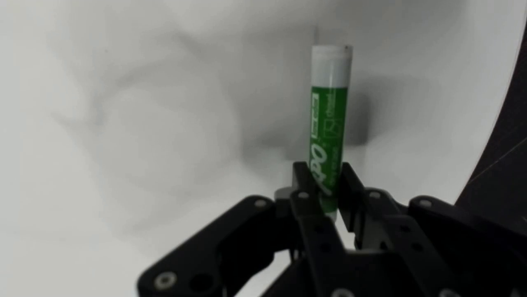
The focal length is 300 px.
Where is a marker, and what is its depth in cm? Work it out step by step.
Location: (329, 116)
Edge pixels: (310, 132), (343, 134)
Span in the image = sqrt((343 - 310)^2 + (134 - 132)^2) = 33 px
Actual span ≈ 1.6 cm
Depth = focal length * actual span / span in the image = 300 * 1.6 / 33 = 14.5 cm
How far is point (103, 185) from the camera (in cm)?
20.3
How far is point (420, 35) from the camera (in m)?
0.17
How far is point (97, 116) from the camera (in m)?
0.19
